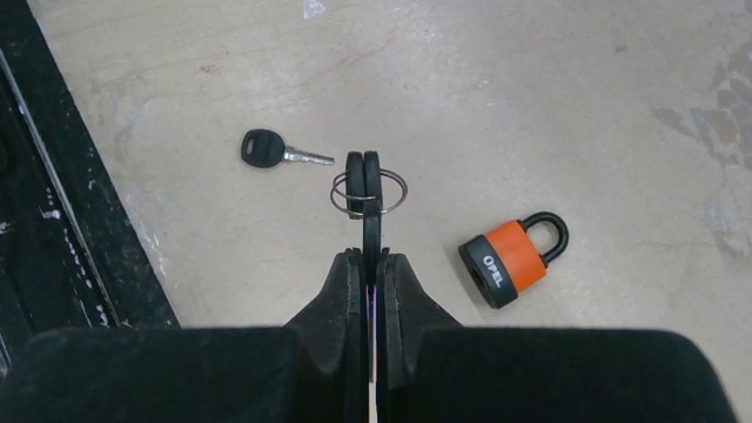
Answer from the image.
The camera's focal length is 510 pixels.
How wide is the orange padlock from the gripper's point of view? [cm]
4 cm.
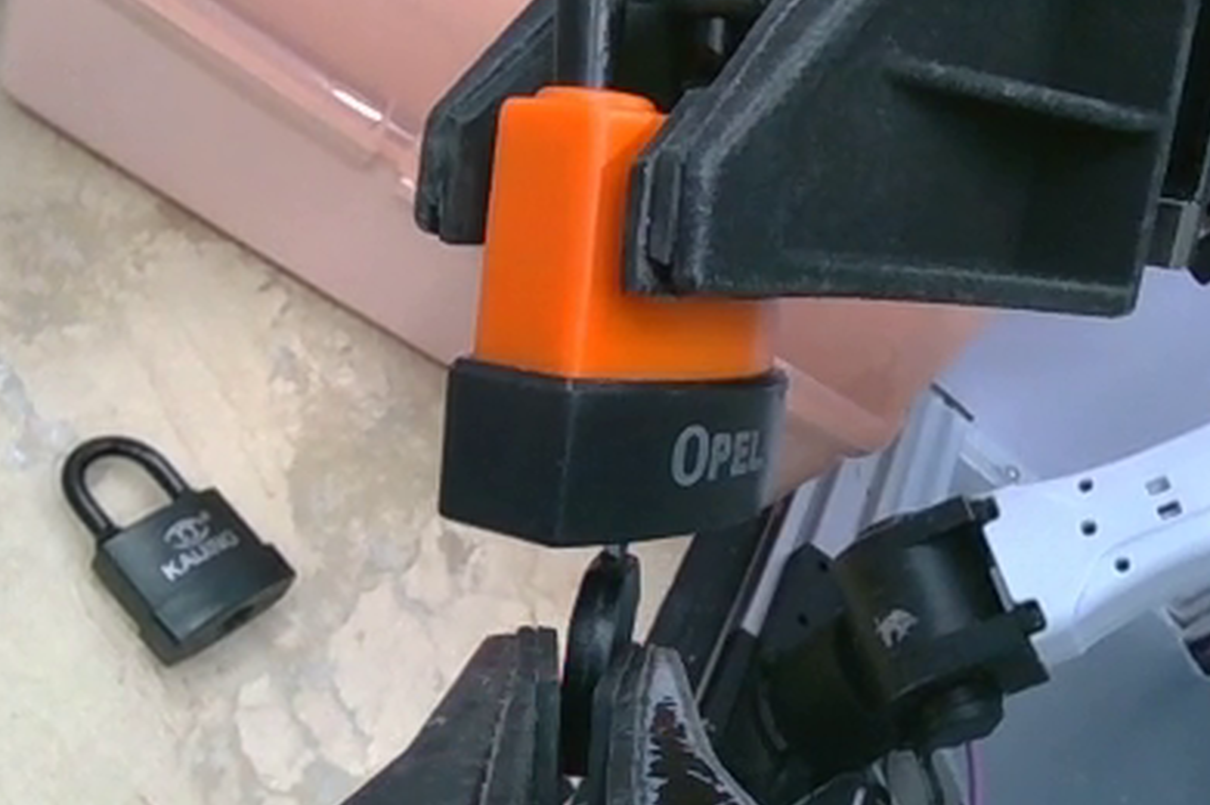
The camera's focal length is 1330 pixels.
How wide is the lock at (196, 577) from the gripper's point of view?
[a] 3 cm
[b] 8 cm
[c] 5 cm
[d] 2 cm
c
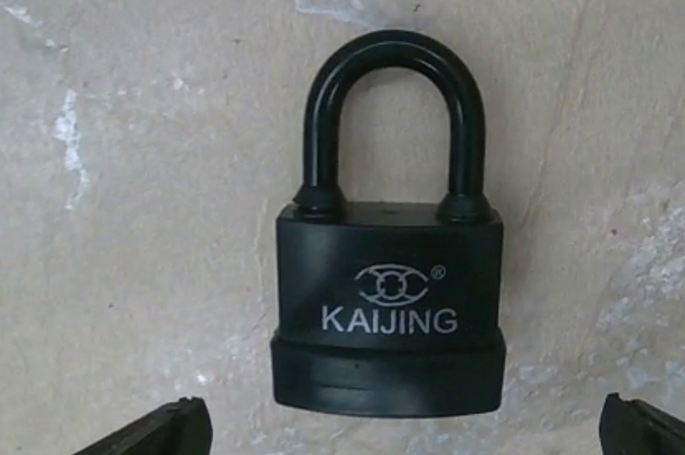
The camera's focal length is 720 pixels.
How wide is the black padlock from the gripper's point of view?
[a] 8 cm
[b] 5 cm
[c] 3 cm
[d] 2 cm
b
